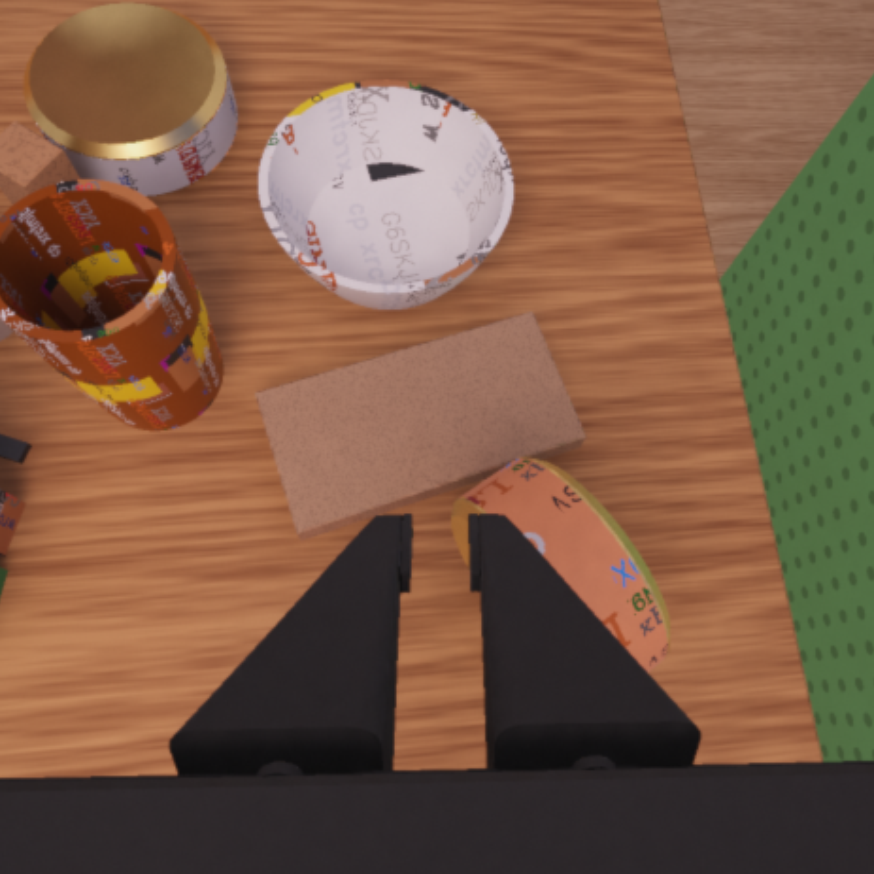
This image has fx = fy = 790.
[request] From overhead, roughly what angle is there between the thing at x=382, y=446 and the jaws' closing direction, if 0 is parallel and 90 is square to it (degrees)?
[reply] 19 degrees.
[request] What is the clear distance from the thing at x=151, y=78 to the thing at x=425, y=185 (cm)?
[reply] 3 centimetres.
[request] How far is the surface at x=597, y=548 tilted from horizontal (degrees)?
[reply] 0 degrees.
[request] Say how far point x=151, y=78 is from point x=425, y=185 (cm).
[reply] 13 centimetres.
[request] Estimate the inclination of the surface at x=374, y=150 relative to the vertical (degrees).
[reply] 22 degrees.
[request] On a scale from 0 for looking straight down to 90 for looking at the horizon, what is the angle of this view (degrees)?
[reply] 19 degrees.
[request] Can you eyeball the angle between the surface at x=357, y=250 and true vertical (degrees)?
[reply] 90 degrees.
